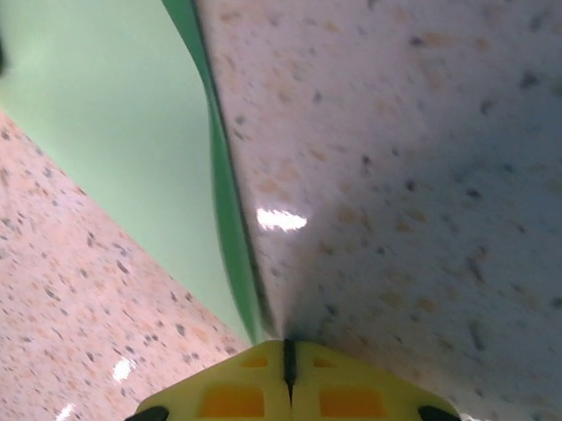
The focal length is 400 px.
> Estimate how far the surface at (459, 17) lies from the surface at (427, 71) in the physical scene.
0.008 metres
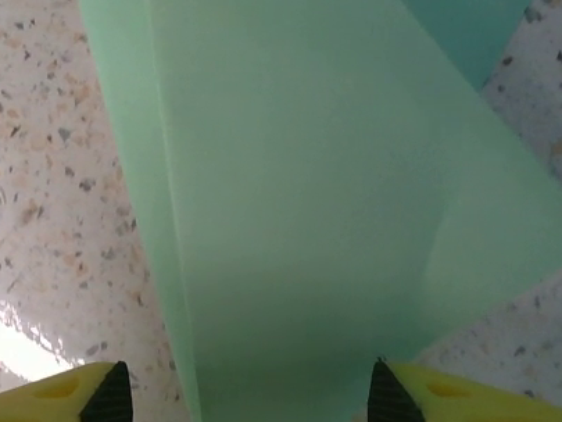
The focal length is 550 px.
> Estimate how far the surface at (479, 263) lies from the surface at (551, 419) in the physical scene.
0.051 metres
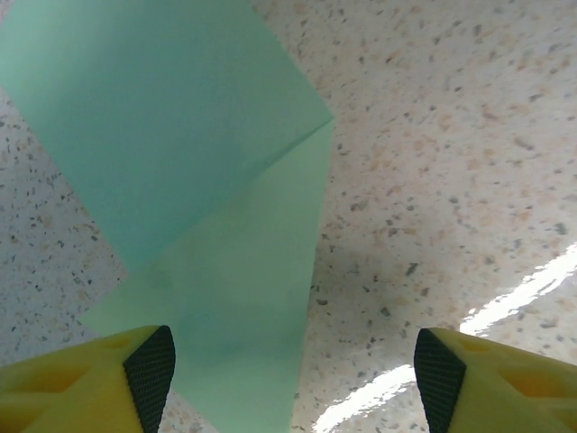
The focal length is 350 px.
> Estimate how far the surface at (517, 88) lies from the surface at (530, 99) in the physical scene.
0.005 metres
